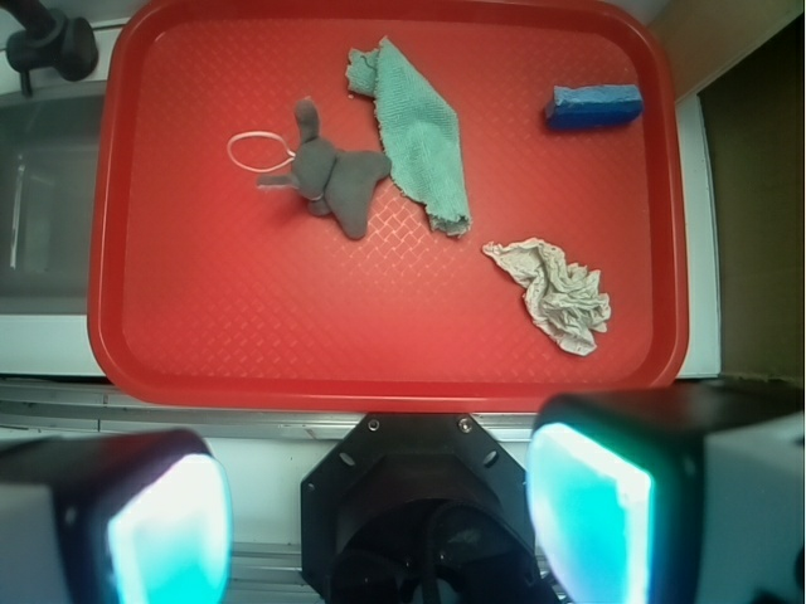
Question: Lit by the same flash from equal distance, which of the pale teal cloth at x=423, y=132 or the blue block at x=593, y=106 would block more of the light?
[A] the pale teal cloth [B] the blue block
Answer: A

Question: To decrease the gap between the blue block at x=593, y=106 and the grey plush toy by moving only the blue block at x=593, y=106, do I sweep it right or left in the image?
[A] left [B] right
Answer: A

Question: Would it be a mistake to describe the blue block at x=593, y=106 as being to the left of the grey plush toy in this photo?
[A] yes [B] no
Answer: A

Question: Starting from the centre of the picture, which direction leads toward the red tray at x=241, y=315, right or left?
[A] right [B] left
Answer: B

